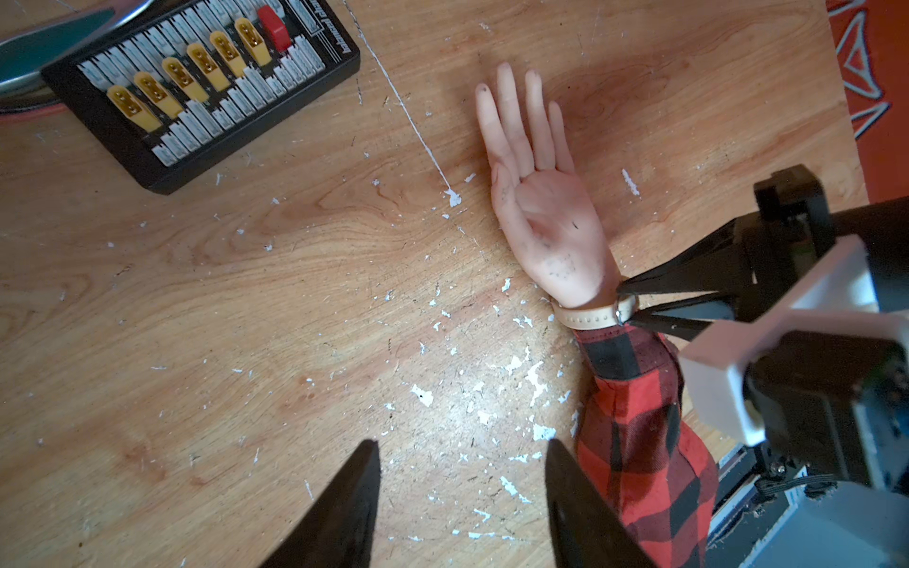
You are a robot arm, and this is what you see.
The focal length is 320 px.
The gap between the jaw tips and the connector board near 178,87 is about 23 cm.
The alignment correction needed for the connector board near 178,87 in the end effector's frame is 16 cm left and 9 cm up.
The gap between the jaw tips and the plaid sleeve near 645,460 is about 21 cm.
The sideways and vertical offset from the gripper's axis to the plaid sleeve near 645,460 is 14 cm right and 13 cm down.
